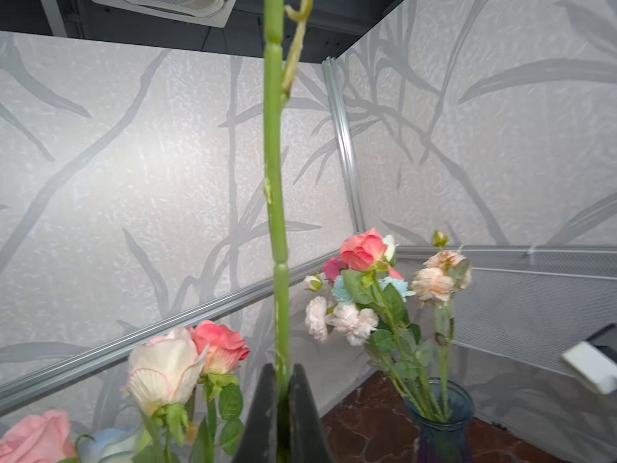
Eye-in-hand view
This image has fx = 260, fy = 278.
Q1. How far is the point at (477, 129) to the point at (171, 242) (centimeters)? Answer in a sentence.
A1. The Euclidean distance from the point at (477, 129) to the point at (171, 242) measures 70 centimeters.

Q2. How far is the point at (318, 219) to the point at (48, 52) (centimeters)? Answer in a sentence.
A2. The Euclidean distance from the point at (318, 219) to the point at (48, 52) measures 68 centimeters.

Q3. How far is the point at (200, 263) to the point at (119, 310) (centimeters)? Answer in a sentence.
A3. The Euclidean distance from the point at (200, 263) to the point at (119, 310) measures 18 centimeters.

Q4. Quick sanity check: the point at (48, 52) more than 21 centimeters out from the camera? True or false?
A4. True

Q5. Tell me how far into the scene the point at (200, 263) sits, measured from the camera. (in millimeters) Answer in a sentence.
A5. The point at (200, 263) appears at a camera distance of 590 millimeters.

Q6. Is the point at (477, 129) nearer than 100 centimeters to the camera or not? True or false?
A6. True

